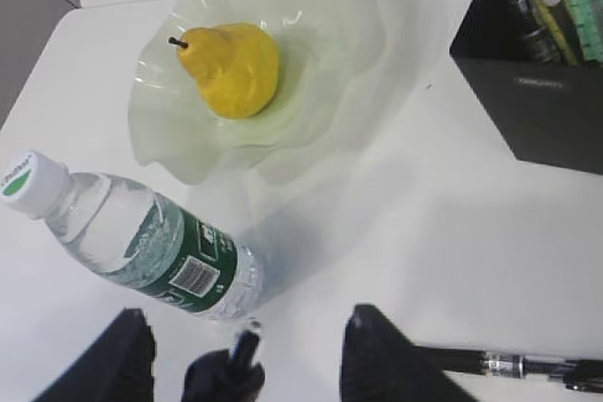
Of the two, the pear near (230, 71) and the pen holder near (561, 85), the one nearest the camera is the pen holder.
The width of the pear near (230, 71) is 7 centimetres.
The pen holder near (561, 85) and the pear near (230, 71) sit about 25 centimetres from each other.
